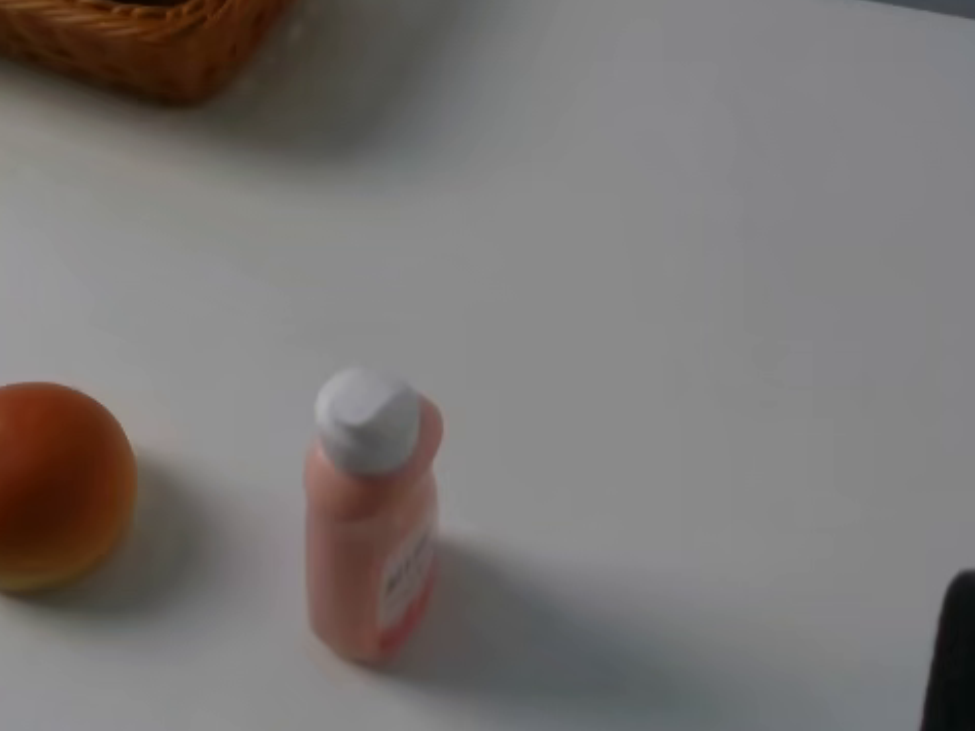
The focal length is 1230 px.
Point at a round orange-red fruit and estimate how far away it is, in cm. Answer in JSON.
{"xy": [27, 483], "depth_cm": 37.2}
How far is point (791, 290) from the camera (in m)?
0.495
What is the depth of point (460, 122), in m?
0.563
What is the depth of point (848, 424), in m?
0.452
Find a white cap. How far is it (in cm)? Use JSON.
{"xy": [366, 419], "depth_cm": 31.0}
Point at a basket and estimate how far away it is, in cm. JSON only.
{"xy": [218, 27], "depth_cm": 52.2}
